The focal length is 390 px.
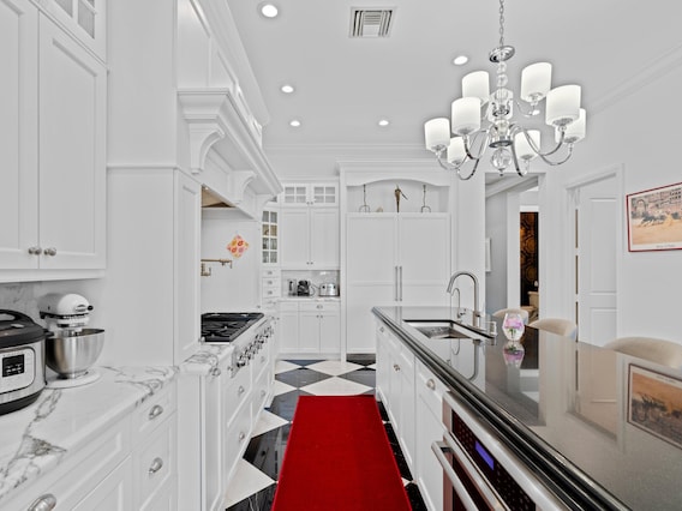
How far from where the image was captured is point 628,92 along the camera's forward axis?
154 inches

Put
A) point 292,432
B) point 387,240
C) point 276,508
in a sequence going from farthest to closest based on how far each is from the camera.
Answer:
point 387,240
point 292,432
point 276,508

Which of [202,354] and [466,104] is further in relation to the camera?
[466,104]

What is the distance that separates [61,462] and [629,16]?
412 cm

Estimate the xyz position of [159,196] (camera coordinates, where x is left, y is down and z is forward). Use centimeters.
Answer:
(77, -25, 160)

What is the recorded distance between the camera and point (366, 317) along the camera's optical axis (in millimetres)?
5265

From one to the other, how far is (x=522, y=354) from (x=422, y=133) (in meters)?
4.06

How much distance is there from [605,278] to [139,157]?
5.22 metres

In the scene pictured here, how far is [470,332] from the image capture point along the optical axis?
237 centimetres

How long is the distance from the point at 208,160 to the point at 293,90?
209 cm

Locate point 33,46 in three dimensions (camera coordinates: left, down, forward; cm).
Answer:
(97, -66, 118)

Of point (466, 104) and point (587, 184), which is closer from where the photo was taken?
point (466, 104)

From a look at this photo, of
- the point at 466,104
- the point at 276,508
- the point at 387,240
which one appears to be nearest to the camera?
the point at 276,508

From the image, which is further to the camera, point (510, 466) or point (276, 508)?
point (276, 508)

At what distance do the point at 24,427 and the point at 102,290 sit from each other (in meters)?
0.72

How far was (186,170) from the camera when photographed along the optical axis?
1714 millimetres

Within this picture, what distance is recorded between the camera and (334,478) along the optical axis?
7.40 ft

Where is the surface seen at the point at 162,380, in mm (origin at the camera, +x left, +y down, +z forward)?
(679, 476, 1437)

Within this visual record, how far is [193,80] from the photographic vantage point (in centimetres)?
185

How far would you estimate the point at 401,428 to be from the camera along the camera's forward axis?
2369 millimetres

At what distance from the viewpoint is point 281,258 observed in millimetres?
5411

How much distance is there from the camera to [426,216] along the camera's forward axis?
5.29 meters

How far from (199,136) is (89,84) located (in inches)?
17.7
